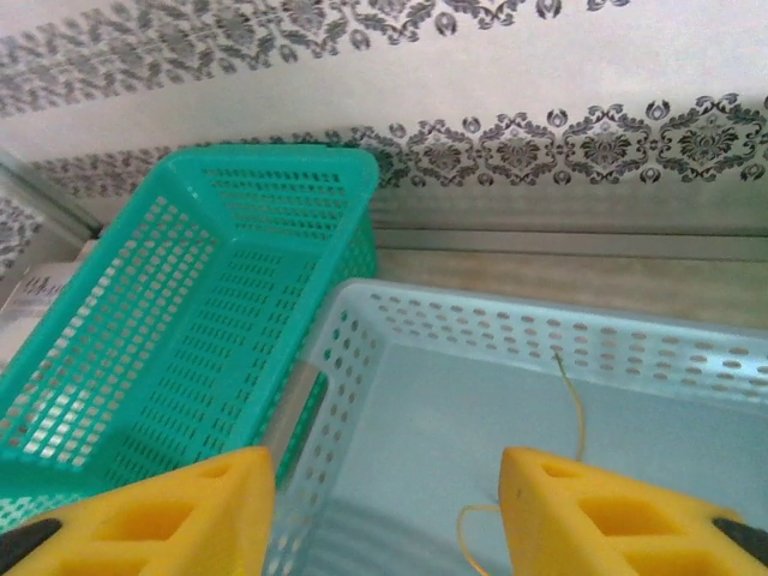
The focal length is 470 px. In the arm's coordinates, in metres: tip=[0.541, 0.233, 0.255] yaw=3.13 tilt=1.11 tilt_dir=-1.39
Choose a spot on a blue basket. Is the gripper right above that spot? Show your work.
Blue basket: at (360, 360)
Spot straight below the gripper: (534, 571)
Offset right in the picture ≈ -0.098 m
Offset up in the picture ≈ 0.139 m
Picture right, in the arm's axes = (cos(yaw), sin(yaw)) = (cos(3.13), sin(3.13)) = (-1.000, 0.012)
Picture up, in the arm's axes = (-sin(yaw), cos(yaw)) = (-0.012, -1.000)
Move = offset right × picture right + offset up × picture up = -0.098 × (-1.000, 0.012) + 0.139 × (-0.012, -1.000) = (0.096, -0.140) m
Target = tip + move = (0.541, 0.233) + (0.096, -0.140) = (0.637, 0.093) m
Length of the move = √(0.096² + (-0.140)²) = 0.170 m
Lined up (within 0.02 m)? 0.170 ≥ 0.02, so no
